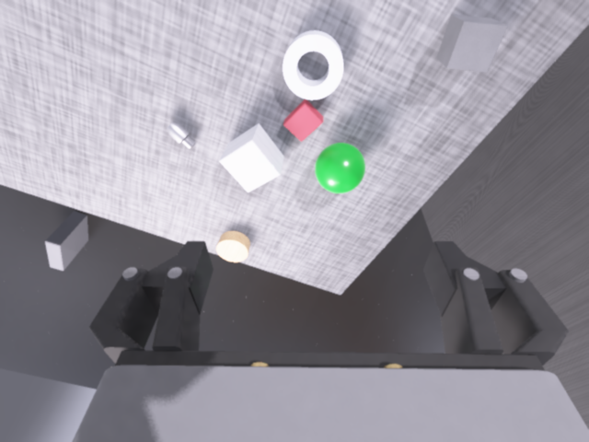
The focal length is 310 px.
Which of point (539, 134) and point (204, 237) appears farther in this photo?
point (539, 134)

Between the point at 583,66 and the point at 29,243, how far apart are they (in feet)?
8.785

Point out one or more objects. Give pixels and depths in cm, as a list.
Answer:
- ball (340,168): 32.8 cm
- plug (180,134): 35.7 cm
- cylinder (233,246): 47.0 cm
- block (303,120): 33.5 cm

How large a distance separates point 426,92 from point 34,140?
0.477 metres

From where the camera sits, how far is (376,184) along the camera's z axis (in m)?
0.401

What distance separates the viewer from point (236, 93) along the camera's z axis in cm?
33.8

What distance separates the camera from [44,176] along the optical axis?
1.426 ft

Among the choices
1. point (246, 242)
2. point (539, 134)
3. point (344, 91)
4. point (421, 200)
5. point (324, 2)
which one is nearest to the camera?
point (324, 2)

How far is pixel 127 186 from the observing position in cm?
43.5

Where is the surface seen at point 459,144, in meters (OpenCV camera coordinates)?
(0.190, -0.088, 0.356)

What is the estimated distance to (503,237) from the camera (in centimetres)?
63.9

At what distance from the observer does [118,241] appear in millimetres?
1903

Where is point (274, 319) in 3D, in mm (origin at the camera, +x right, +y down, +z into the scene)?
(-151, 753, 2359)

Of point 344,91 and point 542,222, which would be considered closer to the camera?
point 344,91

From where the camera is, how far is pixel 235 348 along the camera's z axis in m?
2.719

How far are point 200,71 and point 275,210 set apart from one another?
0.649ft

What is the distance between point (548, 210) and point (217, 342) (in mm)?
2606

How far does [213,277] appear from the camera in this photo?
2.069 metres
